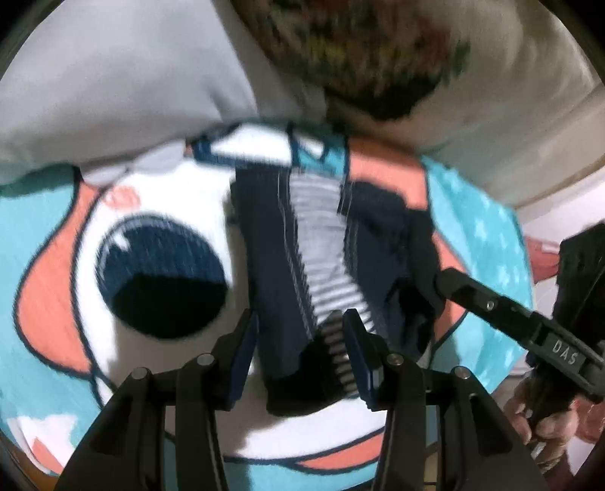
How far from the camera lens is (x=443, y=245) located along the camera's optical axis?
256 mm

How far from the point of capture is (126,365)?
11.0 centimetres

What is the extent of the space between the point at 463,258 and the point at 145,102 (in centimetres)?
38.4

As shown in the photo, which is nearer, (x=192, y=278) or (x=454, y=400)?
(x=454, y=400)

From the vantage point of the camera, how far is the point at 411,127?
0.204 m

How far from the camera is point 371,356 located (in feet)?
0.250

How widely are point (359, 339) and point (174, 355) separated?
11.8 cm

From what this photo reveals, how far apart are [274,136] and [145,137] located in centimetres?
11.9

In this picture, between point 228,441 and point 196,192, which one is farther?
point 196,192

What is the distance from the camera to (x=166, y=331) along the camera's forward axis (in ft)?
0.425

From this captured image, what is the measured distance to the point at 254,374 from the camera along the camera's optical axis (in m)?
0.140

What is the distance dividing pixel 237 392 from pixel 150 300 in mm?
104

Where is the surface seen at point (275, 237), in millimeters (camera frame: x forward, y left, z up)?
(131, 14, 9)

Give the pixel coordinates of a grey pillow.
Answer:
[113,76]

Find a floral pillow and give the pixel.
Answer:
(359, 56)

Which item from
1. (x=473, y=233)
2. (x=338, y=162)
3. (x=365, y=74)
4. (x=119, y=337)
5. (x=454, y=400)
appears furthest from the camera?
(x=473, y=233)

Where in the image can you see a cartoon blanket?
(52, 234)

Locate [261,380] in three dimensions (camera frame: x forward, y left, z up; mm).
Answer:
(140, 27, -87)

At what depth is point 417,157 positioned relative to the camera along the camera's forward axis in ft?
0.944

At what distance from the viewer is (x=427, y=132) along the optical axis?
20.6cm
